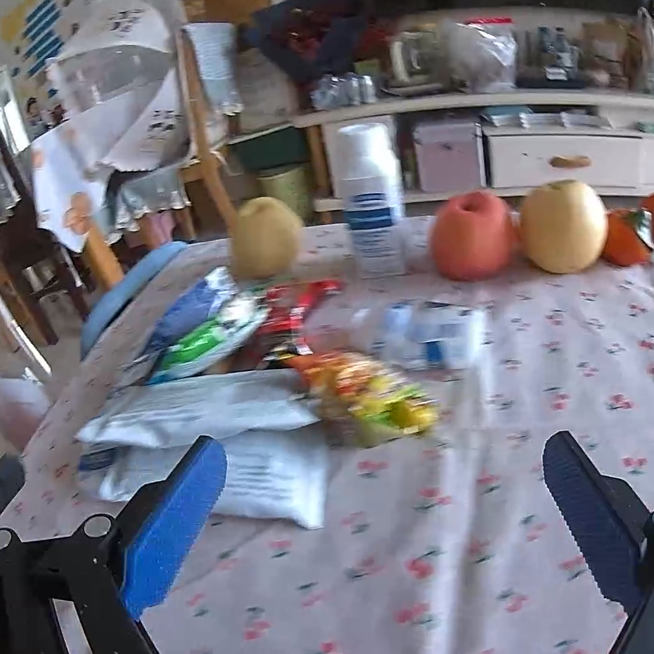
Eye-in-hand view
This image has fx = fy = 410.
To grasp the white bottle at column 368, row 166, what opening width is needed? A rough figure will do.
0.05 metres

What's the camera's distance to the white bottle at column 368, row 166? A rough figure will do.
0.30 metres

